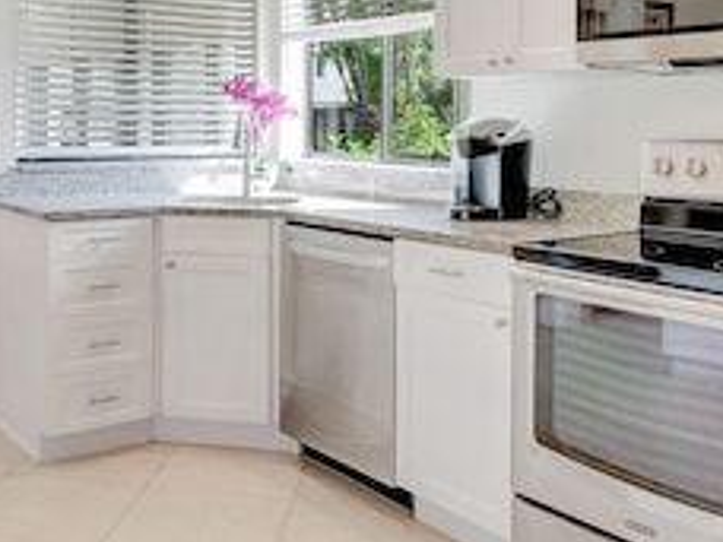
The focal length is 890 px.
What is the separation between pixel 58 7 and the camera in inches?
141

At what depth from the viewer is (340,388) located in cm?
308

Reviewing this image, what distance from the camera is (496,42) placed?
9.18 ft

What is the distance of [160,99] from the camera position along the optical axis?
156 inches

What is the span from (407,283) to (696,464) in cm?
97

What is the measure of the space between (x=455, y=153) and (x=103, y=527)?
1617 mm

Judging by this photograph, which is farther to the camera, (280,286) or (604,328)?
(280,286)

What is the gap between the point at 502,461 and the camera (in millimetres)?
2606

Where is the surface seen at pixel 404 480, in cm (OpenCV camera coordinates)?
(11, 62, 291)

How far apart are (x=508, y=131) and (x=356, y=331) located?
2.69 ft

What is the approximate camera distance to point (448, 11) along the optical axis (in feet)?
9.62

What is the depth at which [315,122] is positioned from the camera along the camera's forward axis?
414cm

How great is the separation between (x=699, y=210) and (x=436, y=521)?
3.96 ft

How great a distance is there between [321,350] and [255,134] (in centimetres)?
129

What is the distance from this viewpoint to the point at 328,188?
3983mm

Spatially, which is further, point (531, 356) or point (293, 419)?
point (293, 419)

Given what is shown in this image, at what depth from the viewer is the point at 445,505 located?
279 cm

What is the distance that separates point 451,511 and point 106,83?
89.9 inches

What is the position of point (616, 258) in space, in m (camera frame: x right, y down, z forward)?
(0.59, -0.05, 2.23)

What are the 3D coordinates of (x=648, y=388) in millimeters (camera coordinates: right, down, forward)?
(633, 247, 2186)

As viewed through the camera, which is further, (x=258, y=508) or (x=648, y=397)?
(x=258, y=508)
